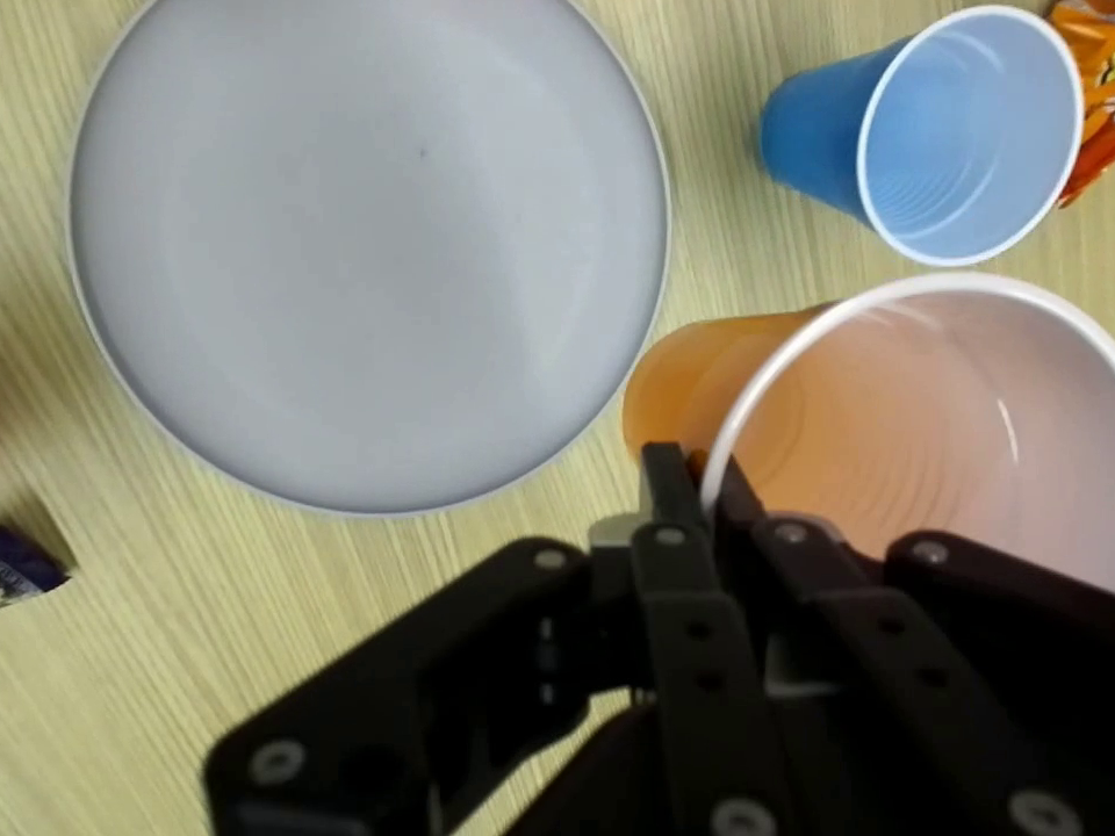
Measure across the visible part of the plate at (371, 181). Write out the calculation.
True span ≈ 27.0 cm
Opposite edges: (71, 257), (666, 257)
Span in pixels = 666 − 71 = 595 px
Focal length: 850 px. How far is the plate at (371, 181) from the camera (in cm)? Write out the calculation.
Distance from the camera = focal length × true span ÷ span in pixels = 850 × 27.0 ÷ 595 = 38.6 cm
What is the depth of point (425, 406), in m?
0.423
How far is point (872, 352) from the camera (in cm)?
21.2
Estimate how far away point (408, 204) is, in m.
0.390
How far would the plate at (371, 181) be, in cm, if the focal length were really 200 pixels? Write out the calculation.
Distance from the camera = focal length × true span ÷ span in pixels = 200 × 27.0 ÷ 595 = 9.1 cm
